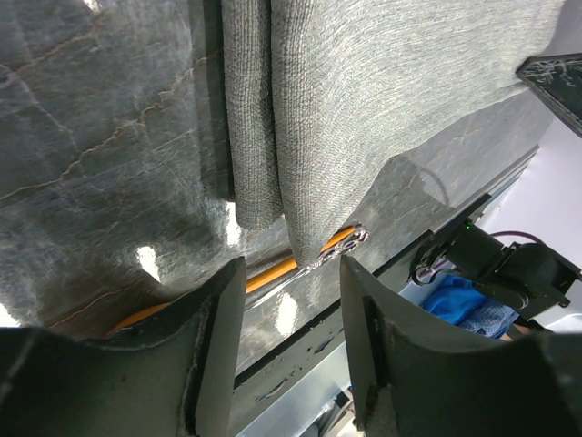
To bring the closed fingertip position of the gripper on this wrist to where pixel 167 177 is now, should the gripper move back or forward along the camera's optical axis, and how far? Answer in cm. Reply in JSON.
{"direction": "back", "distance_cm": 3.9}

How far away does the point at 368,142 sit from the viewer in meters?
0.170

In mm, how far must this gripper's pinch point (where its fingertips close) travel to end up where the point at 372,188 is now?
99

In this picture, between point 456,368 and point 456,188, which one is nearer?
point 456,368

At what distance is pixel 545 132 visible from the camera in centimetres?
58.7

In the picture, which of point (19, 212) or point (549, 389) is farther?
point (19, 212)

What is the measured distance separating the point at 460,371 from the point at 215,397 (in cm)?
7.3

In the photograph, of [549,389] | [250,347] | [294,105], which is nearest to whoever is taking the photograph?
[549,389]

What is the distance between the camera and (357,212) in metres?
0.233

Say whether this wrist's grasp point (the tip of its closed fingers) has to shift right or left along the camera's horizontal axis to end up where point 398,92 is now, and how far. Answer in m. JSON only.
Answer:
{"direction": "right", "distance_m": 0.050}

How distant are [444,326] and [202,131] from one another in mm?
85

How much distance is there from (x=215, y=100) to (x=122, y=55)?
3.0 cm

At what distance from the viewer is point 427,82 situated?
0.184m

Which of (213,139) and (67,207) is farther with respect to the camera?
(213,139)

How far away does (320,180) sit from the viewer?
0.134m

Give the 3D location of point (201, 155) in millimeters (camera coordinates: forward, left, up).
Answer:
(114, 30, 21)

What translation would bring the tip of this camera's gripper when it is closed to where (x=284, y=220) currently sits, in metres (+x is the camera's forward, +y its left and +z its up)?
(0.026, 0.004, 0.018)

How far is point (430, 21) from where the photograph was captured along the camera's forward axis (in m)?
0.153

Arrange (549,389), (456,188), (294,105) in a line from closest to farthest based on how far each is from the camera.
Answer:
(549,389) < (294,105) < (456,188)

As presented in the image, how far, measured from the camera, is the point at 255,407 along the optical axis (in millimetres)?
347

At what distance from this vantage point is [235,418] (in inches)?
12.67

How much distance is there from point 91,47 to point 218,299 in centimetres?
6.7

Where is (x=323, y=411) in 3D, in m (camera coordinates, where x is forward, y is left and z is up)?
(0.758, -0.058, -0.409)

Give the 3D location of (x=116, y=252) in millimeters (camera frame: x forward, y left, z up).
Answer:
(114, 58, -10)

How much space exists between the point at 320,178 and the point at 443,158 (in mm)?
197

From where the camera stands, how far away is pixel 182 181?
0.377 feet
